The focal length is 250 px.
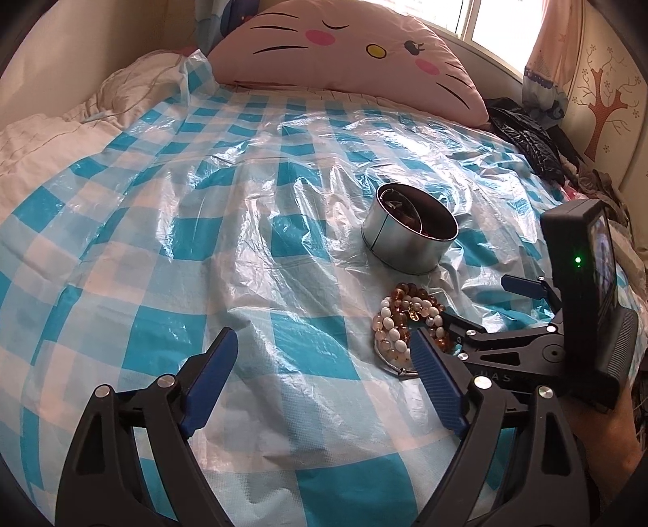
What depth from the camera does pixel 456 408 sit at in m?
0.064

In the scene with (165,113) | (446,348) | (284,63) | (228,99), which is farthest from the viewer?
(284,63)

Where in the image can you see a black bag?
(526, 138)

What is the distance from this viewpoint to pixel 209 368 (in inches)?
3.25

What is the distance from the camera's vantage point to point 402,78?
0.654 metres

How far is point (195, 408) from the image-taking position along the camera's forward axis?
0.214ft

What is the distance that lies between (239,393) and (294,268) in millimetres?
112

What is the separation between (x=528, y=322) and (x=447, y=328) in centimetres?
10.9

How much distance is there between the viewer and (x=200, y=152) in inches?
12.54

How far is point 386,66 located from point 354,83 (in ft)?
0.433

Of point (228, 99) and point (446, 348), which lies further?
point (228, 99)

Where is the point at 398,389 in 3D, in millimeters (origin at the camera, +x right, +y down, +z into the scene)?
(52, 85, 150)

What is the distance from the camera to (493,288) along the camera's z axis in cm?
23.5

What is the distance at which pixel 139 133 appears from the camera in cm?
30.6

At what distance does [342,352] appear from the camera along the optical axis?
16.8 cm

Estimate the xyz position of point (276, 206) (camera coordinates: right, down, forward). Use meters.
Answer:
(-0.048, -0.060, 0.253)

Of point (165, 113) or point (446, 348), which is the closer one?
point (446, 348)

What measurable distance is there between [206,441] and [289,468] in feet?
0.156
